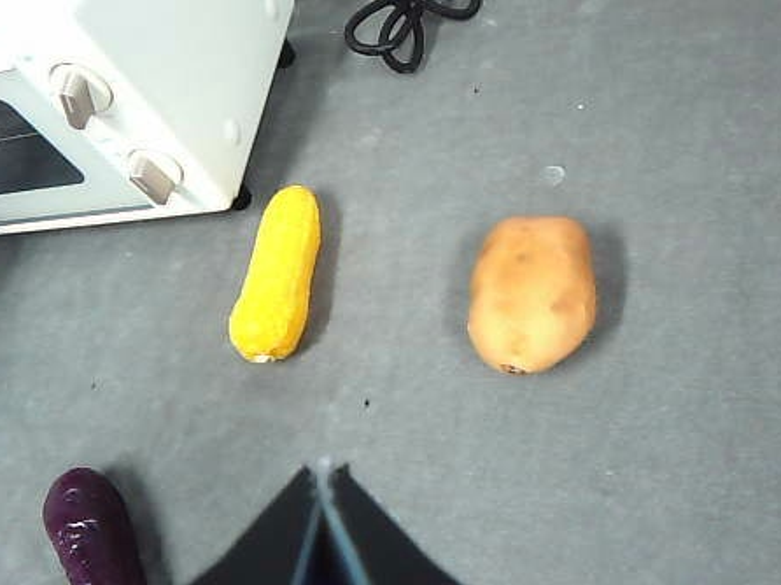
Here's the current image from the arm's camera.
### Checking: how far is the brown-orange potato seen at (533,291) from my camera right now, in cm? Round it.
39

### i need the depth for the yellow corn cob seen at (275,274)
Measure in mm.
491

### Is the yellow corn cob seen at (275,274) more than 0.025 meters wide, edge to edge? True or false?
true

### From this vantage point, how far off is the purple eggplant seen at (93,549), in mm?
450

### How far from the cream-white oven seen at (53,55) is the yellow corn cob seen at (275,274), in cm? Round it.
18

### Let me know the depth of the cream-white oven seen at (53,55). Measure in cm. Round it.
44

